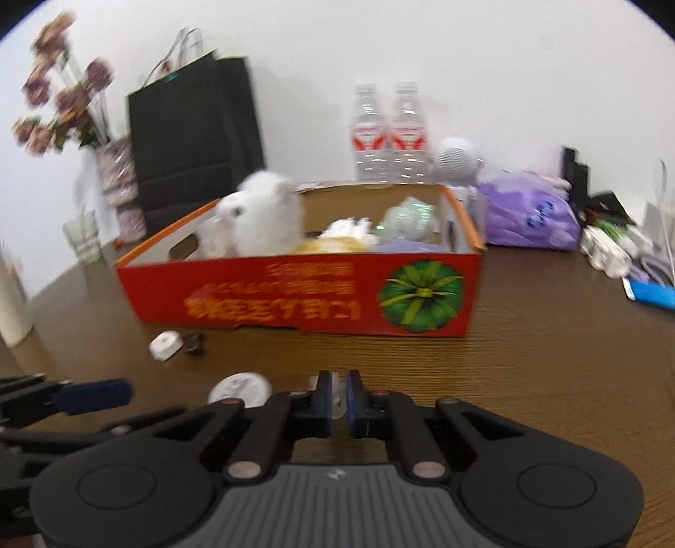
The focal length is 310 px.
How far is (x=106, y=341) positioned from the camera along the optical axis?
0.869 feet

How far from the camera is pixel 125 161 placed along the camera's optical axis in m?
0.493

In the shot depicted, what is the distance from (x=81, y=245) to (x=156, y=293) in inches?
18.36

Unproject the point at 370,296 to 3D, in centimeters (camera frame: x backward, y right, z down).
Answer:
(-21.4, 2.2, -0.4)

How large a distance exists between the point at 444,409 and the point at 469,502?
0.039 m

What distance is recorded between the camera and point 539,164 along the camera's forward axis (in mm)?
435

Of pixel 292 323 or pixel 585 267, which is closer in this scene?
pixel 292 323

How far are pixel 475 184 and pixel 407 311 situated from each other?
1.180 ft

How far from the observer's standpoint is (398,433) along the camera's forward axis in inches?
2.81

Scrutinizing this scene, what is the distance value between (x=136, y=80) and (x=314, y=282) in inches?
28.71

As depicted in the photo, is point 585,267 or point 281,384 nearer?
point 281,384

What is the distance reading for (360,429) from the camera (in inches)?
3.59

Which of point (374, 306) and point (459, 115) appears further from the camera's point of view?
point (459, 115)

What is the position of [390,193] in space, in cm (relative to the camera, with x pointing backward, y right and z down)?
(-37.9, 6.7, -13.9)

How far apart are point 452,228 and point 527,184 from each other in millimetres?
168

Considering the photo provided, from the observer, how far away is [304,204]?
40.9cm

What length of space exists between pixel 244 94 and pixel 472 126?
1.312 ft

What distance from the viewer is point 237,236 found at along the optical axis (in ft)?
0.716

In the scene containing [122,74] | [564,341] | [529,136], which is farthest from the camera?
[122,74]

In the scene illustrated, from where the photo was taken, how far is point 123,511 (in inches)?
1.41

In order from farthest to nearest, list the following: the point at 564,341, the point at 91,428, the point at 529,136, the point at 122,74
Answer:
the point at 122,74 > the point at 529,136 > the point at 564,341 > the point at 91,428

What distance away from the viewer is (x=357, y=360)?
0.216 metres

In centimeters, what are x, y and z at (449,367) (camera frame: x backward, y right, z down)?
(-20.0, 7.5, 4.3)
